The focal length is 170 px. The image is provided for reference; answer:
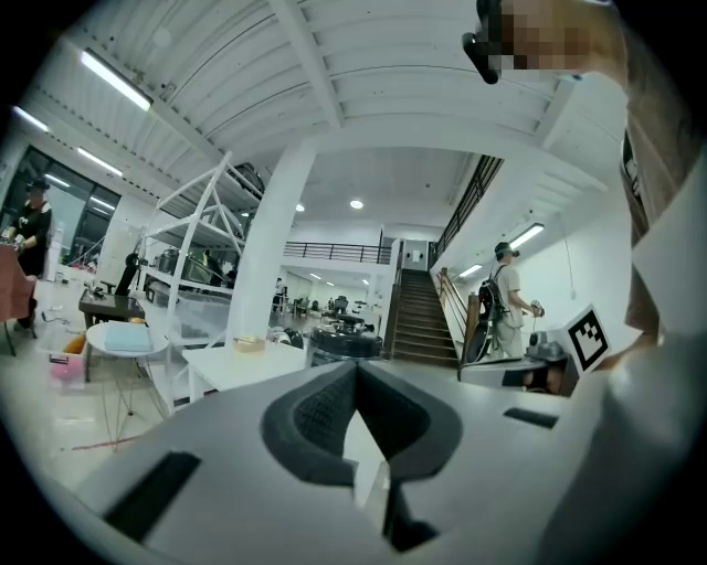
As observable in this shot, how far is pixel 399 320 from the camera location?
3.693 metres

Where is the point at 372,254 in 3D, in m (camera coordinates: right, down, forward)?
(0.814, -1.190, 7.244)

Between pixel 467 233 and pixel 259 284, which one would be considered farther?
pixel 467 233

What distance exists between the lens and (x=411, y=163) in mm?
4736

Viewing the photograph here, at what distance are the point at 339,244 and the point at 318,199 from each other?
92.15 inches

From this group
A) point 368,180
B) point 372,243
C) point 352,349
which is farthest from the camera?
point 372,243

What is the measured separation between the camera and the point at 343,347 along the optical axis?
0.439 meters

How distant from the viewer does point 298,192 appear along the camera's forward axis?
145.3 cm

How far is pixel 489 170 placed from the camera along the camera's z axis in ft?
6.604

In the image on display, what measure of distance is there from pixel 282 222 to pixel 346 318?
3.801 ft

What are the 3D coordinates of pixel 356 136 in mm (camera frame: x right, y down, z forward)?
(18, -1394, 1297)

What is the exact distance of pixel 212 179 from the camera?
0.836 metres

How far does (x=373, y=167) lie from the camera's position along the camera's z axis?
5110 mm

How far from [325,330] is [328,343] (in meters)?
0.052

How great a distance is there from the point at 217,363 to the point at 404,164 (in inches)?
255.48

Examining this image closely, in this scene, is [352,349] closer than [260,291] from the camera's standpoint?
Yes

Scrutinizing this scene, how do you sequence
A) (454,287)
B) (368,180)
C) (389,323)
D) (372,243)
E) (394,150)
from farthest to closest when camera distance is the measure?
(372,243) > (368,180) > (394,150) > (454,287) > (389,323)

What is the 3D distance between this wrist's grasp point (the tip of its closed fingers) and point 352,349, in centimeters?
35.7

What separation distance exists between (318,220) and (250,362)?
813.5cm

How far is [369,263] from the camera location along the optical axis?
23.009ft

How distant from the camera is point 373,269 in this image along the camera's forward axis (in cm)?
693.6

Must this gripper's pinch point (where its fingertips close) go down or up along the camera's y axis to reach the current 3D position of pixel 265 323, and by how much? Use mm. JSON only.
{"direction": "down", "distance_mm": 302}

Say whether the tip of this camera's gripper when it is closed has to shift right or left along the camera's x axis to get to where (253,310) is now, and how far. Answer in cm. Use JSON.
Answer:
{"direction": "left", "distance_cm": 77.7}

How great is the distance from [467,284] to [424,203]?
3.953 metres

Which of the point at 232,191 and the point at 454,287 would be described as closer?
the point at 232,191

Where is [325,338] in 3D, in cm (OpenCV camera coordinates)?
(-8.4, 16.5, 46.2)

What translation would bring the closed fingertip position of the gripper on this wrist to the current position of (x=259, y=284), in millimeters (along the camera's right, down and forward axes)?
(-744, -31, 1076)
